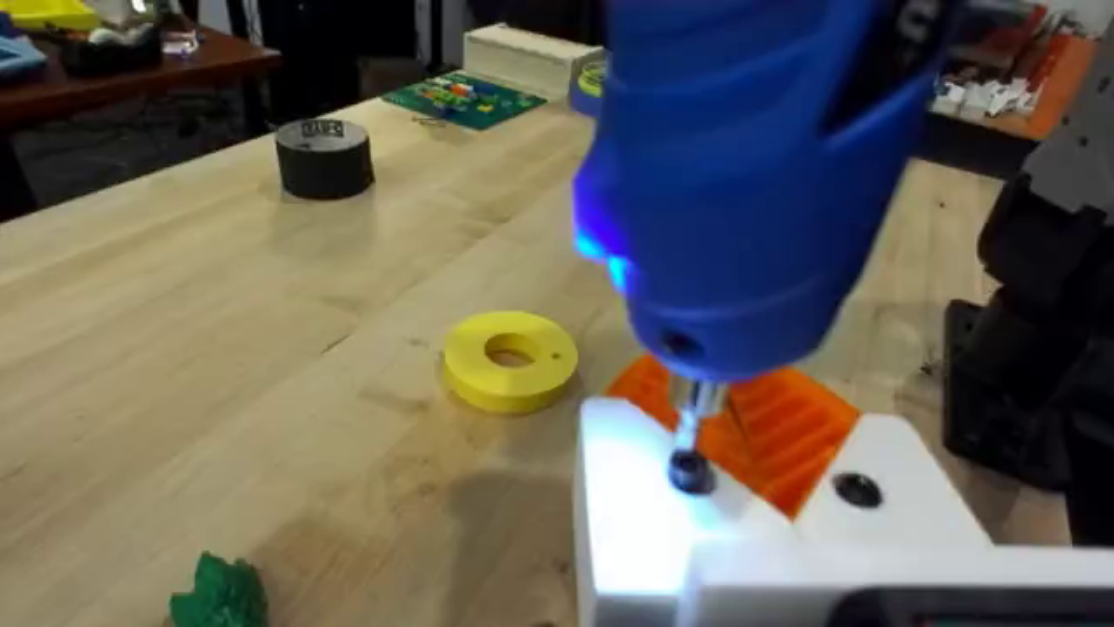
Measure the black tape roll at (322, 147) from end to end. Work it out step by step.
True size ~ 8.1 cm
Edge pixels: (281, 165), (370, 152)
Apparent size = sqrt((370 - 281)**2 + (165 - 152)**2) = 90 px
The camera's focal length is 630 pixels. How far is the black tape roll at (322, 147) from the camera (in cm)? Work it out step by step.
Distance = focal length * true size / apparent size = 630 * 8.1 / 90 = 56.7 cm
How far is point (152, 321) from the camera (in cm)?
43.4
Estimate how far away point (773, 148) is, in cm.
9.8
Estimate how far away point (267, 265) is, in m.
0.50
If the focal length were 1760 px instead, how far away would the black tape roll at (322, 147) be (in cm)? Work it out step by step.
Distance = focal length * true size / apparent size = 1760 * 8.1 / 90 = 158.4 cm
